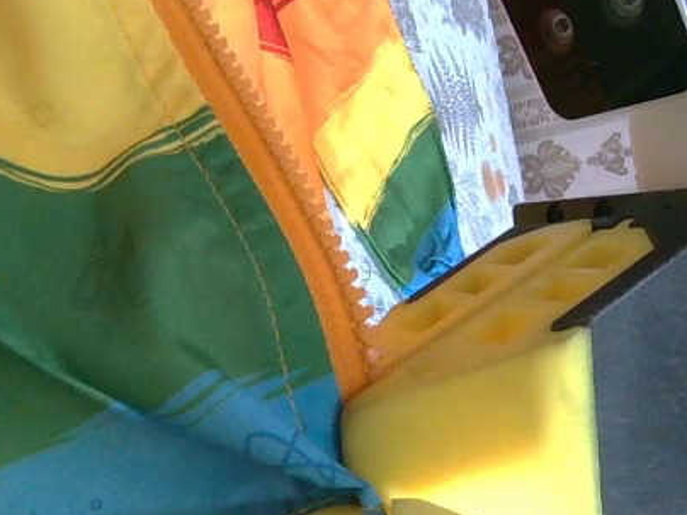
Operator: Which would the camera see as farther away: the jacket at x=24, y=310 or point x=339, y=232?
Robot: point x=339, y=232
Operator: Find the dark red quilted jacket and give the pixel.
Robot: not in the image
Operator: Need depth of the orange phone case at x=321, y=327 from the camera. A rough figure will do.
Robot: no orange phone case in this image
